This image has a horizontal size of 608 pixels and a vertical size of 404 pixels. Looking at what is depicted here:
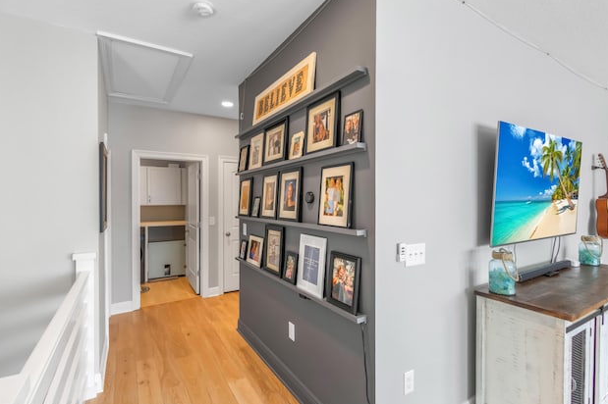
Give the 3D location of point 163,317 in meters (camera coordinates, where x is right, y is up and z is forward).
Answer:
(-1.65, -1.36, 3.53)

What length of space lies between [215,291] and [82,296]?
102 inches

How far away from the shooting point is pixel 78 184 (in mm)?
2086

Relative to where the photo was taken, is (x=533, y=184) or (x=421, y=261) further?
(x=533, y=184)

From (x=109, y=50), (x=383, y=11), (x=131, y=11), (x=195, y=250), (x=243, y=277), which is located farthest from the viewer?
(x=195, y=250)

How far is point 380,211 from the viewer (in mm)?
1451

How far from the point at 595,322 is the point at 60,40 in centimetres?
377

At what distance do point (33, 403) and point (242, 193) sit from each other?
2.18m

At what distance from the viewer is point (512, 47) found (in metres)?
2.14

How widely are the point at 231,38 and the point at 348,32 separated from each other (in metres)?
1.03

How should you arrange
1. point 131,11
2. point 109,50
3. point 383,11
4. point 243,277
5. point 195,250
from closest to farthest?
point 383,11
point 131,11
point 109,50
point 243,277
point 195,250

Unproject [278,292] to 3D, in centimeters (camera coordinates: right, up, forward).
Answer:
(-20, -72, 237)

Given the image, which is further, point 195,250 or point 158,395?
point 195,250

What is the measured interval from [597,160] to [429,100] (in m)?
2.68

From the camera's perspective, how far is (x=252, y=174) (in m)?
2.73

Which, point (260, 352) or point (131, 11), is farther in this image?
point (260, 352)

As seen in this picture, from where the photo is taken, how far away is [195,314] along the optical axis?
3602 millimetres

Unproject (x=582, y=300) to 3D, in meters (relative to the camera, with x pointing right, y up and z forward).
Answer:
(1.48, -0.52, 1.57)

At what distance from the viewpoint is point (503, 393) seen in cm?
167

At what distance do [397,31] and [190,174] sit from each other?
385cm

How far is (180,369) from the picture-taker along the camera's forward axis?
96.3 inches

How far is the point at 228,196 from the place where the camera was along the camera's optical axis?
4.36m

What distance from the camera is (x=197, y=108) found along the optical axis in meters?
3.87
